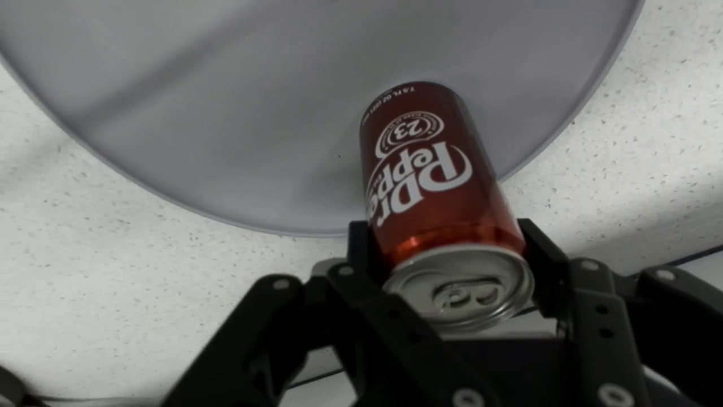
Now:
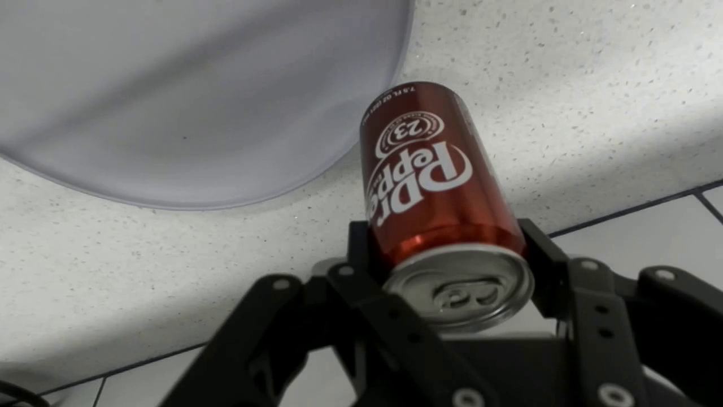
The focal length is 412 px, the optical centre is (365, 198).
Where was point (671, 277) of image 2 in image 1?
on the gripper
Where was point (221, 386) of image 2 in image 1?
on the gripper
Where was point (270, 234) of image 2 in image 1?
hidden
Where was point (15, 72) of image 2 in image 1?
[171, 98]
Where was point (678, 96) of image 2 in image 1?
out of view
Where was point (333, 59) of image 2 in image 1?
[529, 46]
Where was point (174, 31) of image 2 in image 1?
[347, 33]
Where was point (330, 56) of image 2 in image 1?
[525, 43]
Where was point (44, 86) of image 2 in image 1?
[199, 112]
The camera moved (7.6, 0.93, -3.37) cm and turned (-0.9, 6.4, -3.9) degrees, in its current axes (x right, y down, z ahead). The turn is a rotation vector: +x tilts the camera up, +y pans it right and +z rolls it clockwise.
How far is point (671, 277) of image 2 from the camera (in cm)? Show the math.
Match in image 1: it moves with the camera, so can't triangulate
Estimated depth ≈ 11.4 cm
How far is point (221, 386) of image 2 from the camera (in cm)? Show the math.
Match in image 1: it moves with the camera, so can't triangulate
Estimated depth ≈ 8.0 cm
